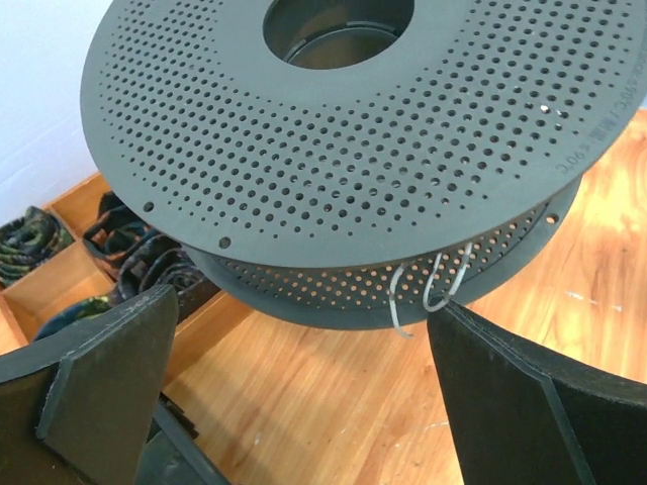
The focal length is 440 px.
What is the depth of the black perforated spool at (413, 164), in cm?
13.1
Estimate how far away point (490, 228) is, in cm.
10.8
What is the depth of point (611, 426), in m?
0.06
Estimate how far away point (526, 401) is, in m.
0.08
